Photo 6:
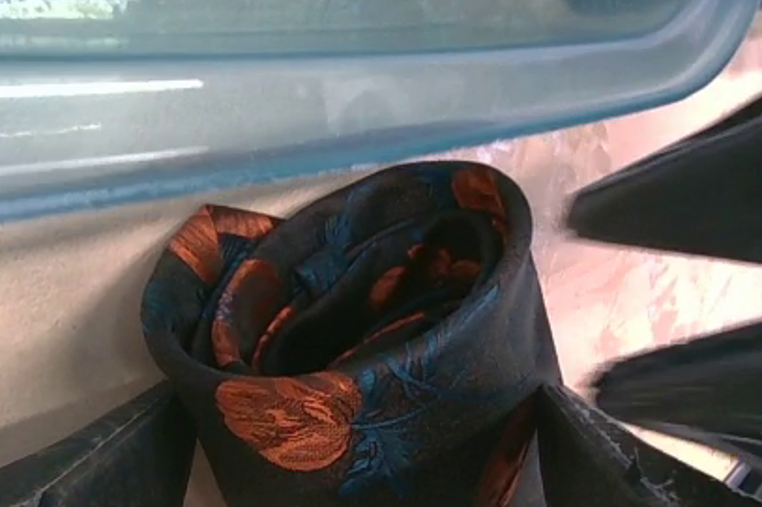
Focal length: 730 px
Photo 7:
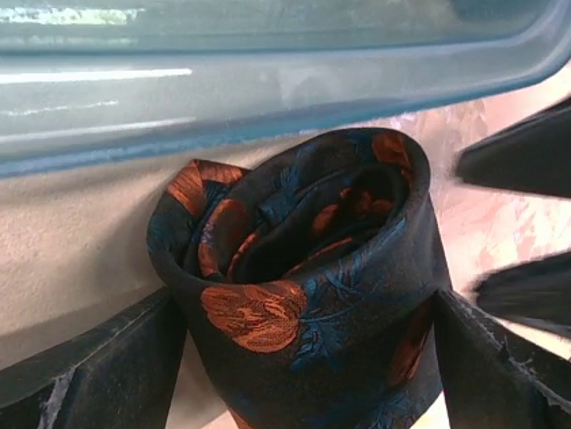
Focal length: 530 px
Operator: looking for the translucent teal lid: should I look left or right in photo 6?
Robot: left
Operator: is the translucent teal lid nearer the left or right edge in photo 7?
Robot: left
